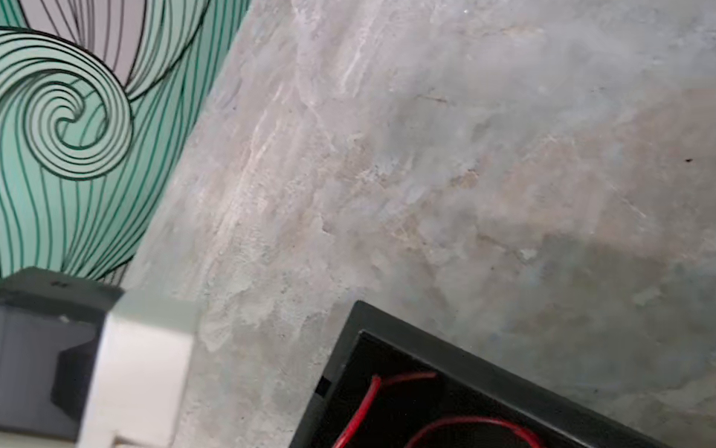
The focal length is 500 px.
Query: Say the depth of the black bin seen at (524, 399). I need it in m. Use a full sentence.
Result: The black bin seen at (524, 399) lies at roughly 0.143 meters from the camera.
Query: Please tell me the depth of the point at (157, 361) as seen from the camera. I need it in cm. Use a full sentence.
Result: In camera coordinates, the point at (157, 361) has a depth of 10.2 centimeters.
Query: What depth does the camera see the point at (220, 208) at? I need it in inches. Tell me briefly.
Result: The depth of the point at (220, 208) is 17.3 inches.
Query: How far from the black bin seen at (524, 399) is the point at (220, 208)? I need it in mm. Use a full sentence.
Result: The real-world distance between the point at (220, 208) and the black bin seen at (524, 399) is approximately 345 millimeters.
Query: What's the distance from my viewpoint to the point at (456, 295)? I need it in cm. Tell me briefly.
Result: The depth of the point at (456, 295) is 26.4 centimeters.
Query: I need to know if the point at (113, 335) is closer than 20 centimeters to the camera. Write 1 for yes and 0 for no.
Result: 1
